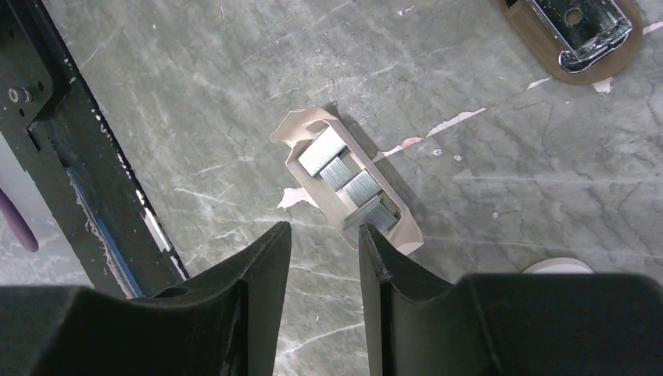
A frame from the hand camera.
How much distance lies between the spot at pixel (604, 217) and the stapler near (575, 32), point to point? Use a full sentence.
The stapler near (575, 32) lies at a distance from the spot at pixel (604, 217) of about 69mm.
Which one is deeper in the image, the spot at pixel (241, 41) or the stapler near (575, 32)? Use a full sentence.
Between the stapler near (575, 32) and the spot at pixel (241, 41), the more distant from the lens is the spot at pixel (241, 41).
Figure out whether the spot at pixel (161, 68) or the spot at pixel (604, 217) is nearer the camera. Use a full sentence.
From the camera's viewpoint, the closer of the spot at pixel (604, 217) and the spot at pixel (161, 68) is the spot at pixel (604, 217).
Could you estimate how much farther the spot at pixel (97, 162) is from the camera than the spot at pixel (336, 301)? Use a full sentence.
The depth of the spot at pixel (97, 162) minus the depth of the spot at pixel (336, 301) comes out to 58mm.
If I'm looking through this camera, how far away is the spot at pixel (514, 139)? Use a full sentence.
The distance between the lens and the spot at pixel (514, 139) is 133mm.
